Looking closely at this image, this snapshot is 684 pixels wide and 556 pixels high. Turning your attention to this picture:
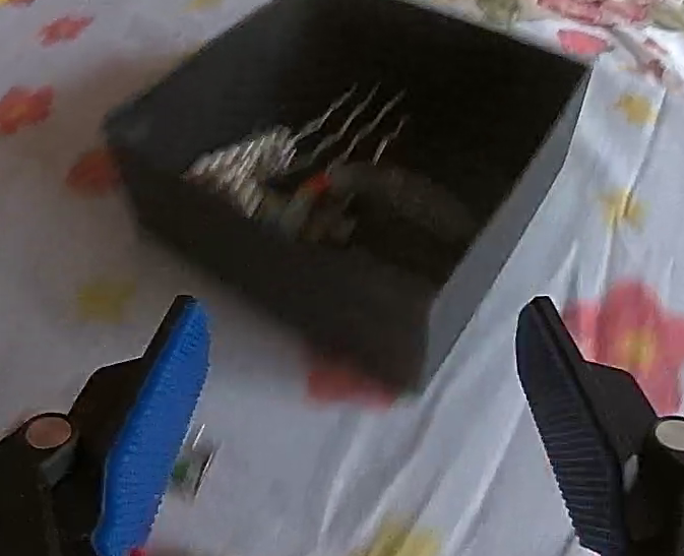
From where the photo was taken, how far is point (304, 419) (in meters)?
0.193

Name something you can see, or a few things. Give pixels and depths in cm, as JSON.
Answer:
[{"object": "box", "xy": [347, 161], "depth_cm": 24.9}]

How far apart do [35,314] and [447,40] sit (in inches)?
7.60

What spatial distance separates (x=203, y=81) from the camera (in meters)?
0.224

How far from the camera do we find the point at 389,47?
25.2 centimetres

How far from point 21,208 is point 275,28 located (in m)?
0.135

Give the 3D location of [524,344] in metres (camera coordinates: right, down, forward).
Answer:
(0.034, 0.013, 0.113)

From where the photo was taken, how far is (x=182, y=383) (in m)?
0.104

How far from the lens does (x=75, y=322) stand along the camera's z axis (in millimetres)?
213

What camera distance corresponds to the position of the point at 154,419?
0.301 ft

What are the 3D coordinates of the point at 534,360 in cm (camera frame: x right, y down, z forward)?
(3.4, 1.6, 10.9)

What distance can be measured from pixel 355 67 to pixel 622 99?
0.137m

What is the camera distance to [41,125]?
0.919 feet

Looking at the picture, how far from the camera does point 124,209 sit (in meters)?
0.246

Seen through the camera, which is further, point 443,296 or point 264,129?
point 264,129

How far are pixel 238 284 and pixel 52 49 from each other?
0.221 m

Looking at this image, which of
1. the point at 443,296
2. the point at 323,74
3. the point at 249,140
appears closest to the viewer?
the point at 443,296

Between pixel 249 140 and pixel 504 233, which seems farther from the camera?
pixel 249 140
